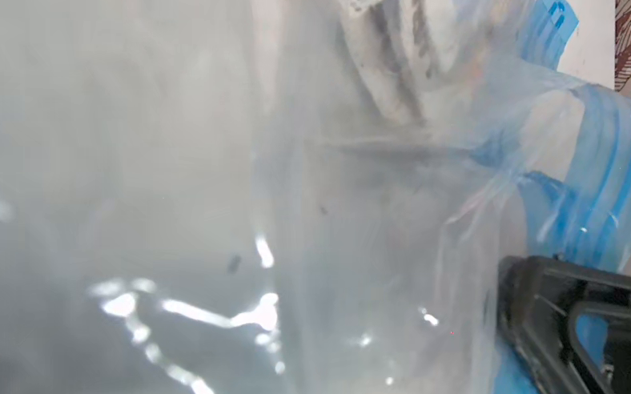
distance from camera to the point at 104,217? 3.7 inches
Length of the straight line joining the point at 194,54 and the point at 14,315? 1.8 inches
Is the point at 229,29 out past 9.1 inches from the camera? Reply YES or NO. NO
